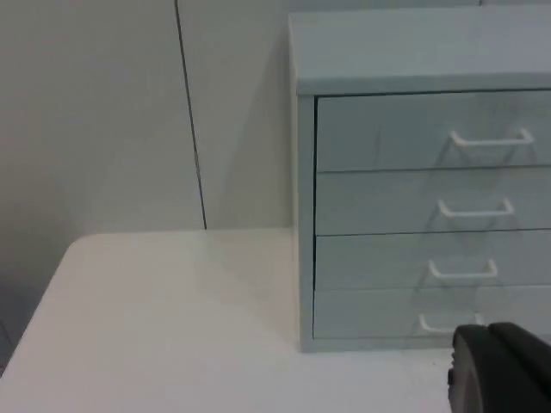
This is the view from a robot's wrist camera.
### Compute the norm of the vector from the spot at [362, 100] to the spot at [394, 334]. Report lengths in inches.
11.8 inches or so.

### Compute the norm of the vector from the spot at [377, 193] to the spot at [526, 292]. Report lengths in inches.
8.8 inches or so.

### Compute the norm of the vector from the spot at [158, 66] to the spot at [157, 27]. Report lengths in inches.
2.0 inches or so.

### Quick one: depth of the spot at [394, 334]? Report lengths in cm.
Somewhere near 62.5 centimeters.

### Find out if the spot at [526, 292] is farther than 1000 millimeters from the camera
no

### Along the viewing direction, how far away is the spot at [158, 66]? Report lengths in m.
0.710 meters or so.

